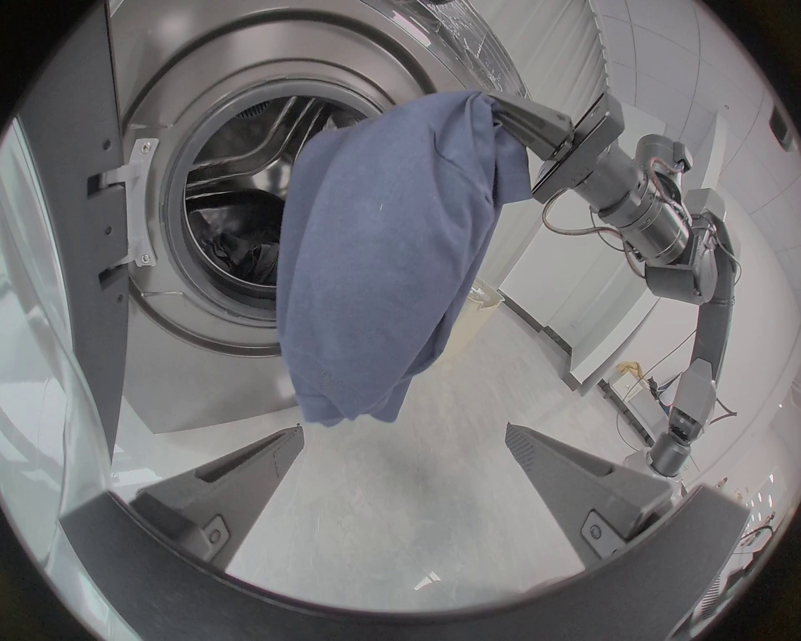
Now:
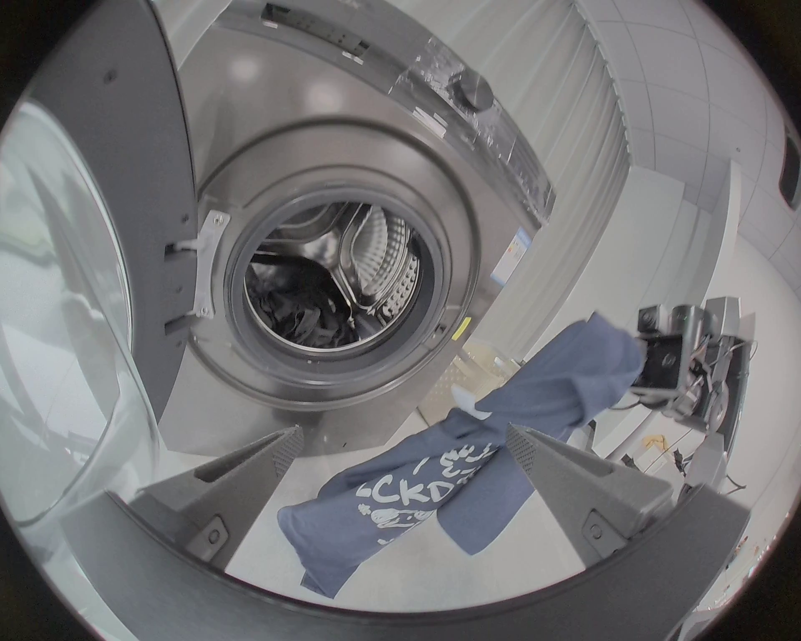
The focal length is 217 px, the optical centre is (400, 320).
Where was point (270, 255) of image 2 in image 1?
[219, 195]
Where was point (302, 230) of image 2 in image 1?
[250, 161]
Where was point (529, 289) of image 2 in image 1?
[502, 216]
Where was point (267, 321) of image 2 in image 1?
[220, 264]
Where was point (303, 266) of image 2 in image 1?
[256, 201]
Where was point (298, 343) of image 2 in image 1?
[259, 282]
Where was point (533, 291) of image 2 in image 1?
[507, 217]
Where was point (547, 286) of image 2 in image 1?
[521, 213]
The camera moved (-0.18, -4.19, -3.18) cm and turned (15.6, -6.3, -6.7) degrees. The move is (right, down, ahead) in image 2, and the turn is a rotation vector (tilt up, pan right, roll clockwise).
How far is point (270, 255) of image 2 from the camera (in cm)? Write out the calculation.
In image 1: (219, 195)
Lens distortion: too large to triangulate
Depth ≈ 47.3 cm
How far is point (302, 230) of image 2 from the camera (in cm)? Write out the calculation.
In image 1: (250, 161)
Lens distortion: too large to triangulate
Depth ≈ 46.7 cm
